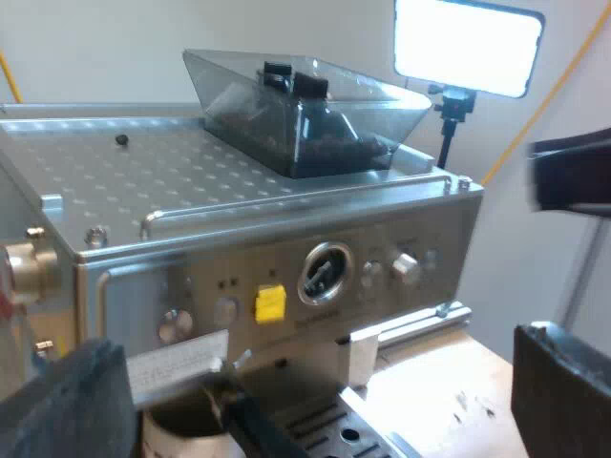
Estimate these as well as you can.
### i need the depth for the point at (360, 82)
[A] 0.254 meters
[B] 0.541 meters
[B] 0.541 meters

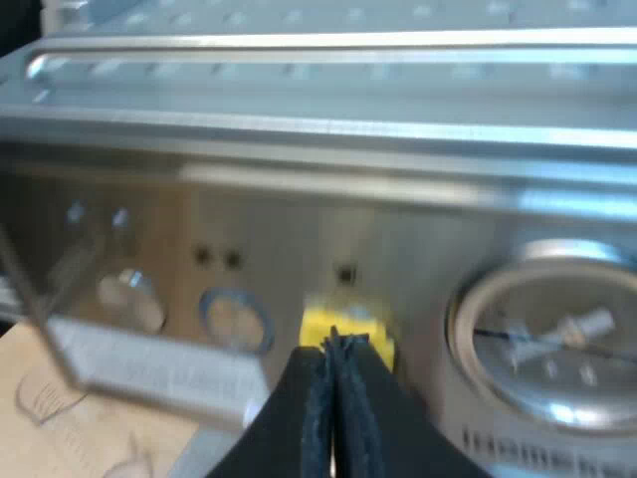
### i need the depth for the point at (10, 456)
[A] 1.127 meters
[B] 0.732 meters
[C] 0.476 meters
[C] 0.476 meters

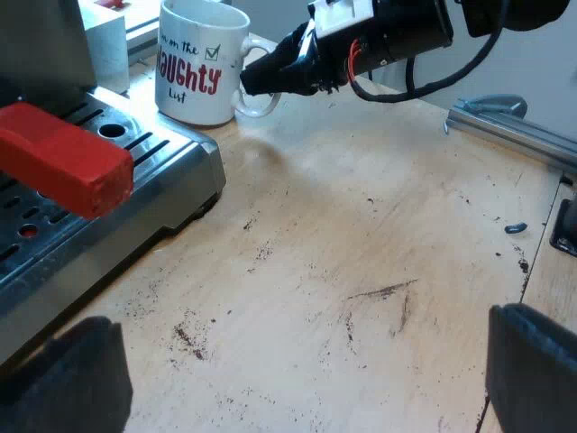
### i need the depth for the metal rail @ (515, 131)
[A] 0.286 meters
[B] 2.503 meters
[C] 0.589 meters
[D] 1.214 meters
[C] 0.589 meters

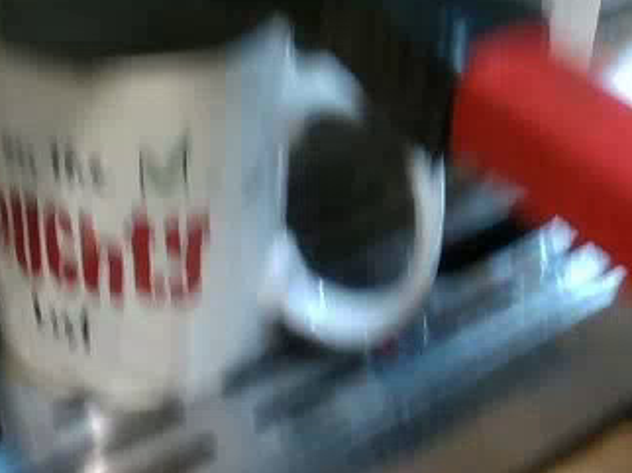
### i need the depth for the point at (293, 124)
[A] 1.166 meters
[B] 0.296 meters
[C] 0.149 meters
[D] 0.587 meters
[B] 0.296 meters

